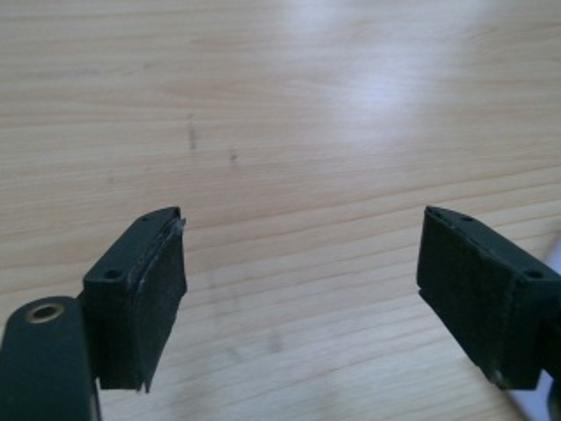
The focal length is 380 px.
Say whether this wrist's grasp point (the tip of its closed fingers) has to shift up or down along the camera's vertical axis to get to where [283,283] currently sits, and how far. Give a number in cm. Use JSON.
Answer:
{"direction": "down", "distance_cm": 2.4}

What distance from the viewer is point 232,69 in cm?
25.4

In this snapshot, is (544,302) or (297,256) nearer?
(544,302)

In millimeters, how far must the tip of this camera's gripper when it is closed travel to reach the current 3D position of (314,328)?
57

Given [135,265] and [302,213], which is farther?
[302,213]

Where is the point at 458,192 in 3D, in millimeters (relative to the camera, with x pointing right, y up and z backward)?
(95, 10, -207)

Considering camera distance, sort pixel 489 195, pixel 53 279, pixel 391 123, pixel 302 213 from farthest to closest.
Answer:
pixel 391 123 → pixel 489 195 → pixel 302 213 → pixel 53 279

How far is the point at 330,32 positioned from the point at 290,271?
21.1 cm

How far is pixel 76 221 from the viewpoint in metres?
0.170

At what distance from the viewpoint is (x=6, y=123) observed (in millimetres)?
202

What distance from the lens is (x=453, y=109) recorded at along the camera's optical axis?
0.824ft

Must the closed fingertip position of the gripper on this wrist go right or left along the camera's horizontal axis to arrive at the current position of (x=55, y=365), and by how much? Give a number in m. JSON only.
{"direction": "left", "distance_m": 0.036}

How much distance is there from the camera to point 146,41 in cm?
26.4

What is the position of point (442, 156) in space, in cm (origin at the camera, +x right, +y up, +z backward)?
(9.3, 3.1, -22.3)

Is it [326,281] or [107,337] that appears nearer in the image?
[107,337]

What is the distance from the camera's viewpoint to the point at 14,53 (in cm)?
24.2

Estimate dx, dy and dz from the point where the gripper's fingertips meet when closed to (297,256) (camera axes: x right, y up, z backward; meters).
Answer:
(0.003, -0.013, -0.058)

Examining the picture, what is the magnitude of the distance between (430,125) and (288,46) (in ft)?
0.381

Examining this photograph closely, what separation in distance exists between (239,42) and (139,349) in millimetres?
252

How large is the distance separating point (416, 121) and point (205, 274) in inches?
6.36

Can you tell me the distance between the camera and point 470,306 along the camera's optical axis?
0.083 m

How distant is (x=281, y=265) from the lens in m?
0.169

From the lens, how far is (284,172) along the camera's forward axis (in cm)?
20.2

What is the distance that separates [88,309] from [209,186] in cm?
12.7

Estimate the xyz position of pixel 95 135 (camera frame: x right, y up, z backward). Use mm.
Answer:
(-102, 41, -204)

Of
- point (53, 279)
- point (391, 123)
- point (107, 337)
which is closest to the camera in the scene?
point (107, 337)

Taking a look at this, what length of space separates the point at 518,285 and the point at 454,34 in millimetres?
304
